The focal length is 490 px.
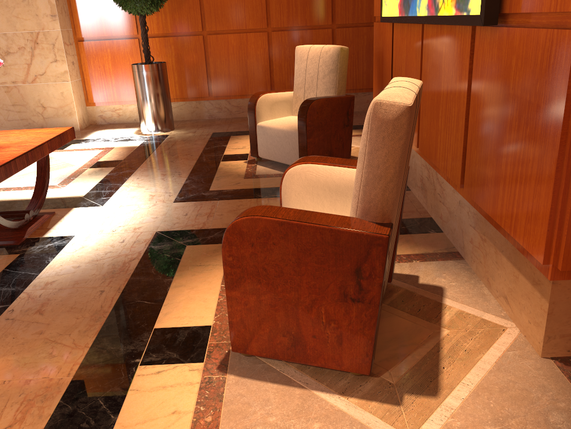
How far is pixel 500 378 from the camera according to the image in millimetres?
1690

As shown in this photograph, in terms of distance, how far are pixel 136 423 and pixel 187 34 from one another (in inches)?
210

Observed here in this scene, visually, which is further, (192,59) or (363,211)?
(192,59)

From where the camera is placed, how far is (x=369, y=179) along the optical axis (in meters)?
1.53

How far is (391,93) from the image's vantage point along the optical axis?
1502 mm

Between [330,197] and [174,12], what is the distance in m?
4.71

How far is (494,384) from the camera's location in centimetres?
167

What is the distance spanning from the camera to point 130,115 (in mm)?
6466

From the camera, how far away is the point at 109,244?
2895 millimetres

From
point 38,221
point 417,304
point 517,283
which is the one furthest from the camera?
point 38,221

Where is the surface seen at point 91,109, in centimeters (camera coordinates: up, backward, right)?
(110, -644, -253)

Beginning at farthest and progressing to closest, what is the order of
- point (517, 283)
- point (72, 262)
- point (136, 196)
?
1. point (136, 196)
2. point (72, 262)
3. point (517, 283)

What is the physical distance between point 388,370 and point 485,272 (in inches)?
30.7

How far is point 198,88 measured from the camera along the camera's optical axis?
249 inches

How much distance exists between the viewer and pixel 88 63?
621cm

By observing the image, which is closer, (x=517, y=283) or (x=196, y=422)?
(x=196, y=422)

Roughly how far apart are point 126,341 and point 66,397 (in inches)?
13.1

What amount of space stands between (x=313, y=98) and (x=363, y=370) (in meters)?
2.57

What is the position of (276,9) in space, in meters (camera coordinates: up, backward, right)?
(2.25, -6.03, -0.11)

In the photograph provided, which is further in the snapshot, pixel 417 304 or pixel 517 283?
pixel 417 304

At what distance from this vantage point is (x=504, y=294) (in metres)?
2.06

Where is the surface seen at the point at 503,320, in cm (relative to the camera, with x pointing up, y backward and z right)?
(-51, -200, 88)

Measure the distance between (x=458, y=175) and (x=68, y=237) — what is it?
7.49 ft
